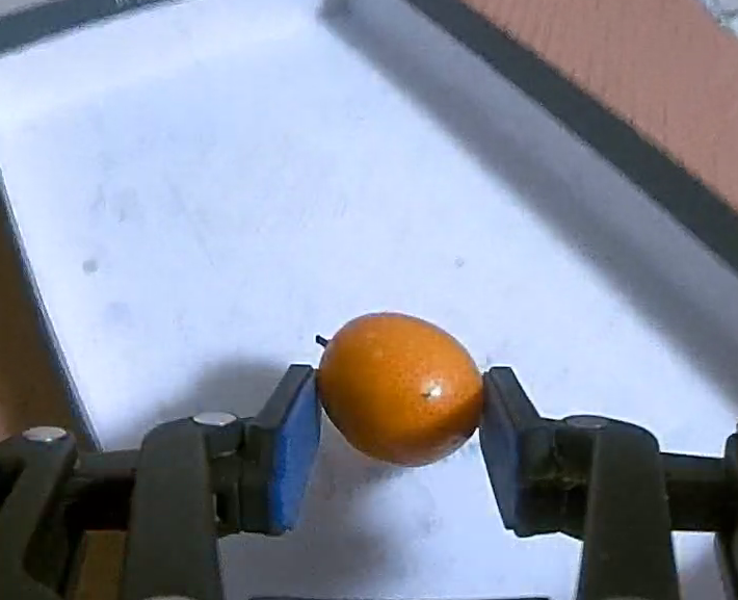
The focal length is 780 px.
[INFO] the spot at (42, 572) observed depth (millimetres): 77
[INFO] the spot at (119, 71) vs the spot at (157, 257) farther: spot at (119, 71)
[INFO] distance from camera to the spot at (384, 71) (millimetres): 306
